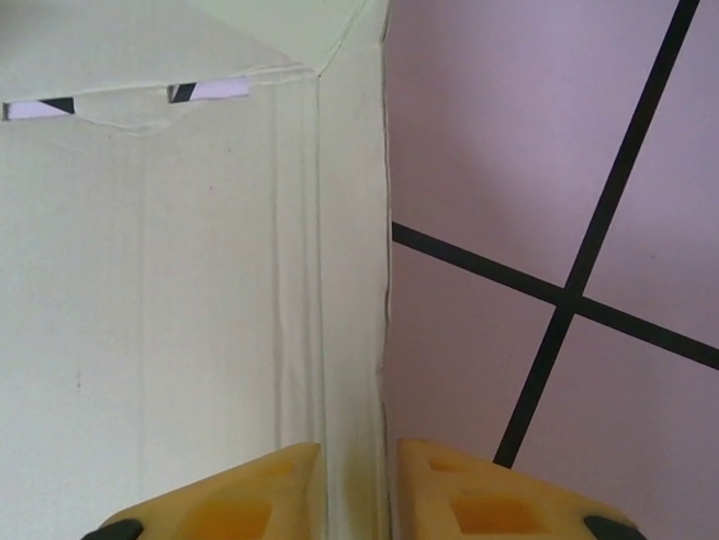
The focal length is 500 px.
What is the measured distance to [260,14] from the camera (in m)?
0.12

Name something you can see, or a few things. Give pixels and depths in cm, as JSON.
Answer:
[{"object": "box", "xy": [132, 289], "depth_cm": 11.4}]

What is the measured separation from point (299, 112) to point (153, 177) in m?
0.04

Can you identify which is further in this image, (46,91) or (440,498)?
(46,91)

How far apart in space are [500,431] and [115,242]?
0.10 m

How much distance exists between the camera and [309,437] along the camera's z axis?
0.10 meters

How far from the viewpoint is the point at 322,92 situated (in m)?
0.11

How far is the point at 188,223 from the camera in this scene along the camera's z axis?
0.11 metres

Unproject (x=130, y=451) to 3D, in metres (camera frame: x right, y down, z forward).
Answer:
(-0.051, 0.041, 0.110)

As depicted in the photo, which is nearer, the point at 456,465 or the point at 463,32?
the point at 456,465

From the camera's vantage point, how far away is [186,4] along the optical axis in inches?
4.74

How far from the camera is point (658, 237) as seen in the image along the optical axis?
0.11 metres

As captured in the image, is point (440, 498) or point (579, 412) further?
point (579, 412)

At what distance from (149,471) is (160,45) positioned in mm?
99

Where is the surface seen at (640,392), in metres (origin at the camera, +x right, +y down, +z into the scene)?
(0.058, 0.025, 0.103)

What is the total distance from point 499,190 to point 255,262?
5.6 cm

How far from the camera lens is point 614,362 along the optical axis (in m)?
0.10

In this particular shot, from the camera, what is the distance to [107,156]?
4.66 inches
